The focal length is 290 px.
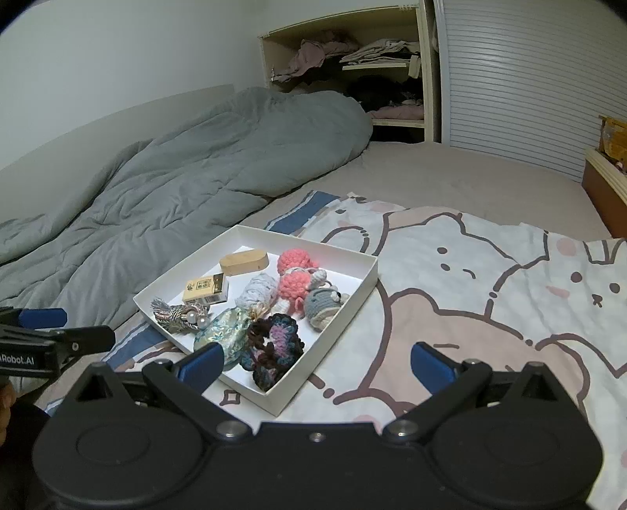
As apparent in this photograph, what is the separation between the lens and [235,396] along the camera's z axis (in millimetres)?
321

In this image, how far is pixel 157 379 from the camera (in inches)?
2.79

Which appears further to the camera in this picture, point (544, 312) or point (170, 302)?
point (170, 302)

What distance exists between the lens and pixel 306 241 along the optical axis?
1.656 ft

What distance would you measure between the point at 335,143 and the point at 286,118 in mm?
218

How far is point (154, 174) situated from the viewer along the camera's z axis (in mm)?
718

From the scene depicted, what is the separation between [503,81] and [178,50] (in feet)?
4.207

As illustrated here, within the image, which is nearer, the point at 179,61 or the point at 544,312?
the point at 544,312

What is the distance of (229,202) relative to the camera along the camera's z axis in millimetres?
674

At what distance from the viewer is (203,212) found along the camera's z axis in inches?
24.74

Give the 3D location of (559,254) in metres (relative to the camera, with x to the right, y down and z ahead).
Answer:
(0.452, -0.034, 0.413)

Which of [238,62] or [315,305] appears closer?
[315,305]

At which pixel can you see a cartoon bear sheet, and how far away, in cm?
[489,283], 41.1 cm

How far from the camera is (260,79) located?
1.225 meters

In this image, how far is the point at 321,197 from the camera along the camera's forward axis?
749 millimetres

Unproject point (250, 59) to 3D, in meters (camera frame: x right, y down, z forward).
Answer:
(-0.345, -1.049, 1.130)

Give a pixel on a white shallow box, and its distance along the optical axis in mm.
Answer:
[368,281], 420 mm

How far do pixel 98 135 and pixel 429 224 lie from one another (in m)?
1.074

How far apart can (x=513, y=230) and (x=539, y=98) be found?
0.715 m
